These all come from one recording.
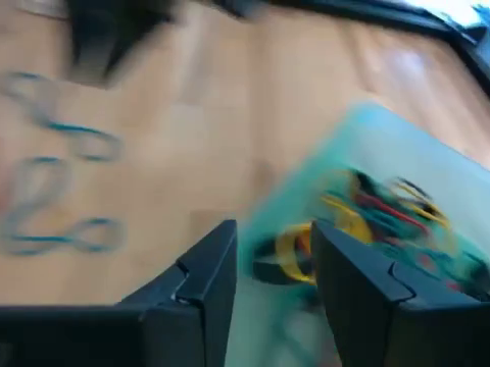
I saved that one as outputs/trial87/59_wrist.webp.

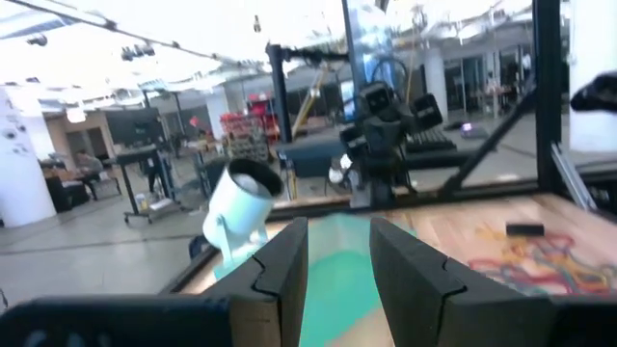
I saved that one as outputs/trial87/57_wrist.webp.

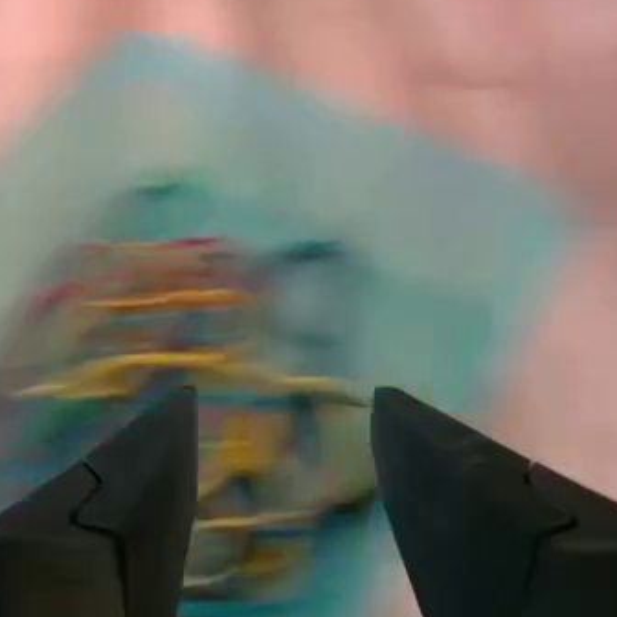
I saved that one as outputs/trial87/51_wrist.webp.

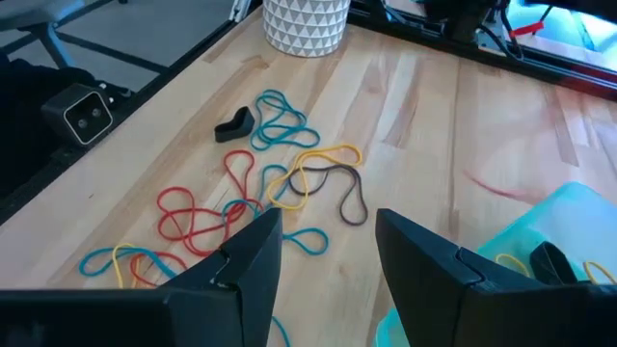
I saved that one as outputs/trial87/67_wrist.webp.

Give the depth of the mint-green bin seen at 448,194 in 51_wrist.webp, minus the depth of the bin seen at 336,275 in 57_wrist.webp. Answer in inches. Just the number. -5.4
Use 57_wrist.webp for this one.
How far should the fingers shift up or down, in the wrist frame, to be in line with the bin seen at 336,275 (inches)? 7.9 down
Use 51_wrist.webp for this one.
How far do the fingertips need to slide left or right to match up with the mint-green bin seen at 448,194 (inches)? 3.3 to the right
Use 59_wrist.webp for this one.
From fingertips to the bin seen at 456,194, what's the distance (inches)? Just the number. 12.0
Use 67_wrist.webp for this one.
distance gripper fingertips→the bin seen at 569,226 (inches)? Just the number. 14.0
